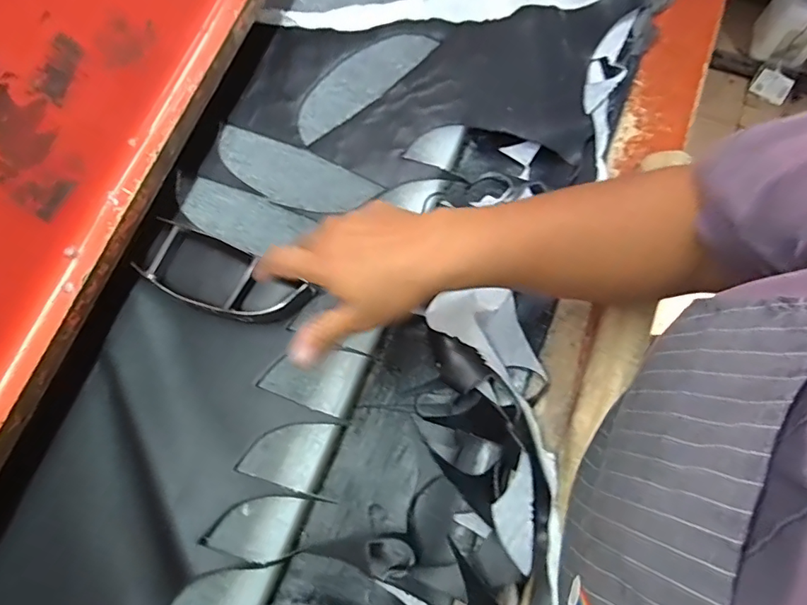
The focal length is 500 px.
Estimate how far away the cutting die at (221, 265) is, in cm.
46.0
